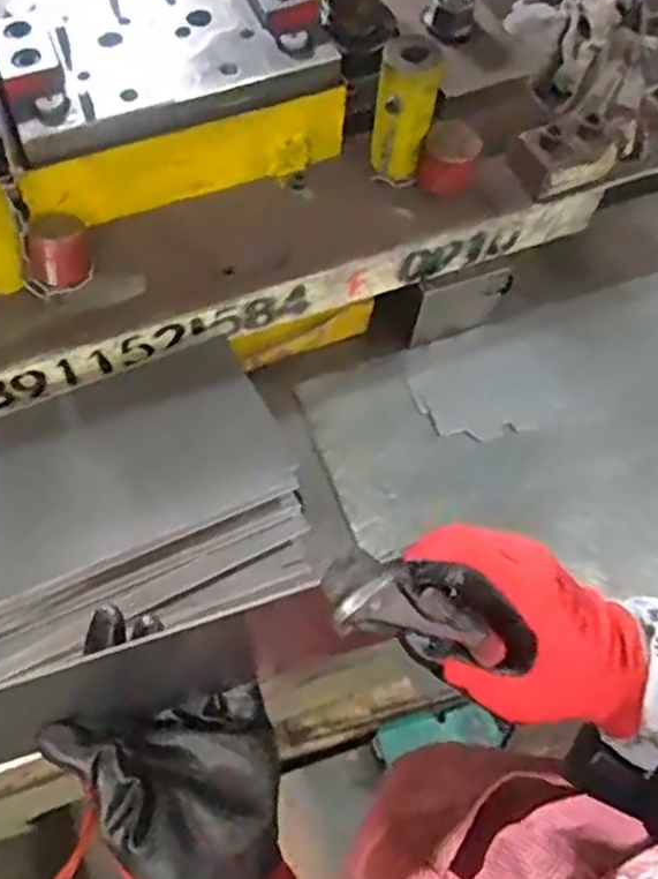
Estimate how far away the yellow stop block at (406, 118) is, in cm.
55.1
